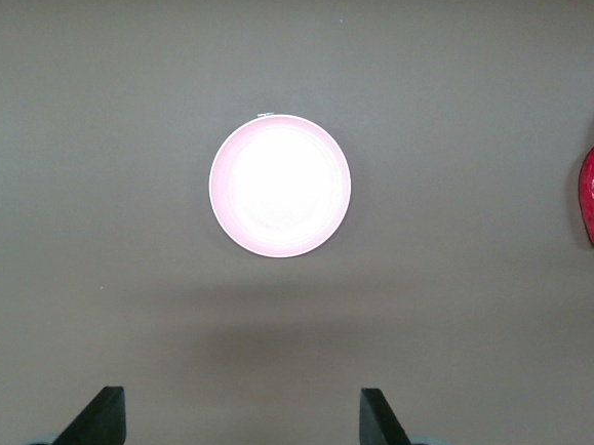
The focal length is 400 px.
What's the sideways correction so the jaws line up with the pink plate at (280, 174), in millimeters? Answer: Right: 26 mm.
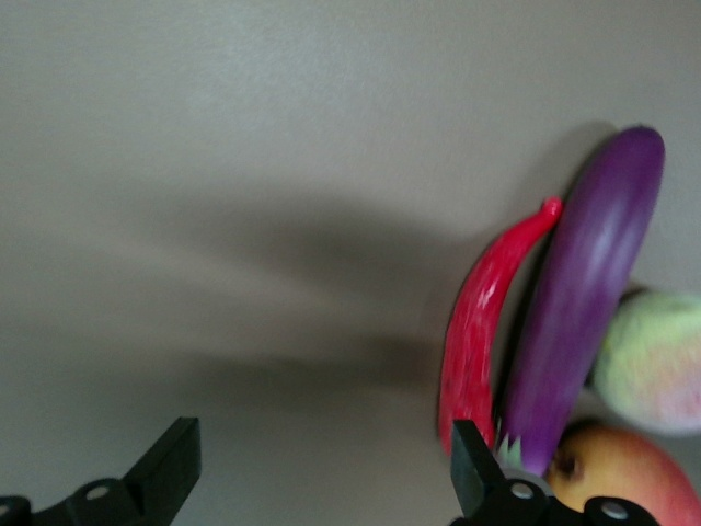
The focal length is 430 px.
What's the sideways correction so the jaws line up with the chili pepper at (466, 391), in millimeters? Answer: Right: 73 mm.
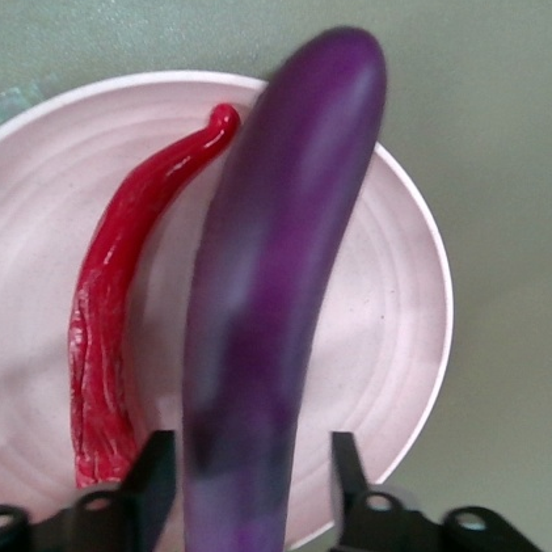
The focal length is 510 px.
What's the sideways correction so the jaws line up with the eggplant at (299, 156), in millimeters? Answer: Right: 15 mm.
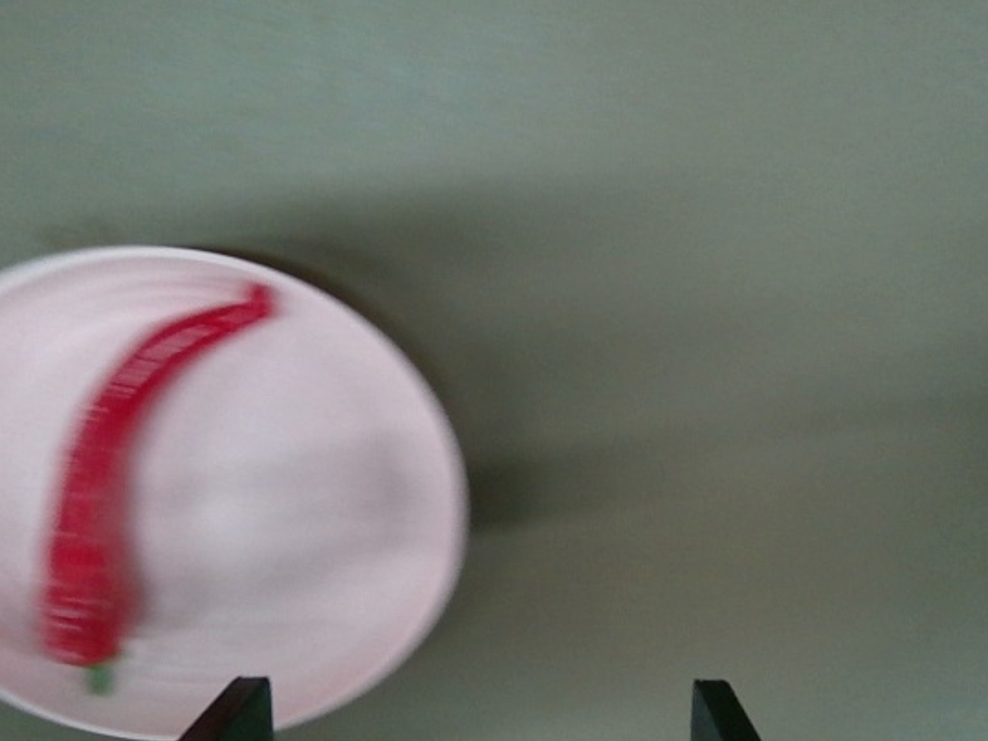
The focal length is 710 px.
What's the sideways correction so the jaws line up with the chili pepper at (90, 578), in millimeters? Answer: Left: 146 mm.
